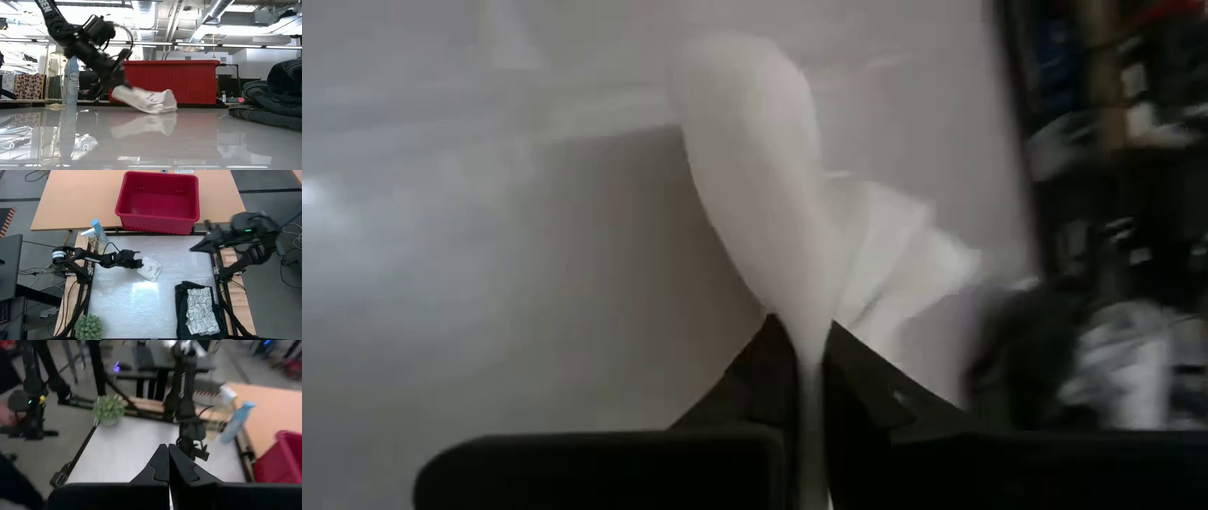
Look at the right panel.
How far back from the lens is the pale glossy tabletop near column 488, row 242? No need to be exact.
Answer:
12 centimetres
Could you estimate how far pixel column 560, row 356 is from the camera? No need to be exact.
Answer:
13 centimetres
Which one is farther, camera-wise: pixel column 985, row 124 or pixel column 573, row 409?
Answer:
pixel column 985, row 124
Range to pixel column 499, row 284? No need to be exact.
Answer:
12 centimetres
